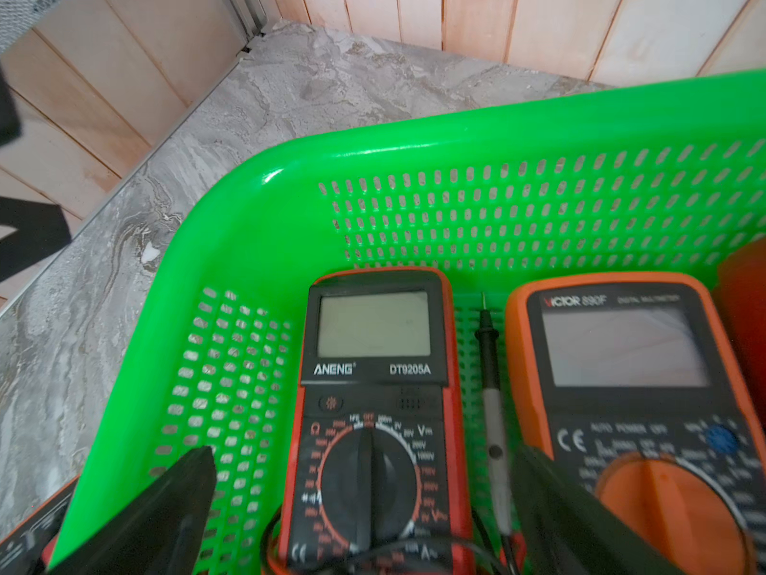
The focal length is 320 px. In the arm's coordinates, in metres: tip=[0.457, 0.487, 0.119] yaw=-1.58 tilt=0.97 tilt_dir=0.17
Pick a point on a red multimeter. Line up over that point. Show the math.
Red multimeter: at (376, 488)
Where the gripper would land: (400, 466)
Gap right in the image ≈ -0.012 m
Gap up in the image ≈ -0.008 m
Image right, in the arm's axes = (cos(yaw), sin(yaw)) = (cos(-1.58), sin(-1.58)) = (-0.009, -1.000)
Image up, in the arm's axes = (-sin(yaw), cos(yaw)) = (1.000, -0.009)
Move = gap right × image right + gap up × image up = -0.012 × (-0.009, -1.000) + (-0.008) × (1.000, -0.009) = (-0.008, 0.012) m
Target = tip + move = (0.457, 0.487) + (-0.008, 0.012) = (0.449, 0.499) m
Distance to move = √((-0.008)² + 0.012²) = 0.014 m
Lined up to begin with (within 0.02 m)? 0.014 < 0.02, so yes
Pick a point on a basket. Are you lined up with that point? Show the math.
Basket: at (640, 178)
Where the gripper would land: (400, 466)
Gap right in the image ≈ 0.111 m
Gap up in the image ≈ 0.100 m
Image right, in the arm's axes = (cos(yaw), sin(yaw)) = (cos(-1.58), sin(-1.58)) = (-0.009, -1.000)
Image up, in the arm's axes = (-sin(yaw), cos(yaw)) = (1.000, -0.009)
Move = gap right × image right + gap up × image up = 0.111 × (-0.009, -1.000) + 0.100 × (1.000, -0.009) = (0.099, -0.112) m
Target = tip + move = (0.457, 0.487) + (0.099, -0.112) = (0.556, 0.375) m
Distance to move = √(0.099² + (-0.112)²) = 0.149 m
Lined up (within 0.02 m)? 0.149 ≥ 0.02, so no
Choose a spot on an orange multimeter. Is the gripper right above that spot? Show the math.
Orange multimeter: at (631, 394)
Where the gripper would land: (400, 466)
Gap right in the image ≈ 0.094 m
Gap up in the image ≈ 0.024 m
Image right, in the arm's axes = (cos(yaw), sin(yaw)) = (cos(-1.58), sin(-1.58)) = (-0.009, -1.000)
Image up, in the arm's axes = (-sin(yaw), cos(yaw)) = (1.000, -0.009)
Move = gap right × image right + gap up × image up = 0.094 × (-0.009, -1.000) + 0.024 × (1.000, -0.009) = (0.023, -0.094) m
Target = tip + move = (0.457, 0.487) + (0.023, -0.094) = (0.480, 0.393) m
Distance to move = √(0.023² + (-0.094)²) = 0.097 m
Lined up (within 0.02 m)? 0.097 ≥ 0.02, so no
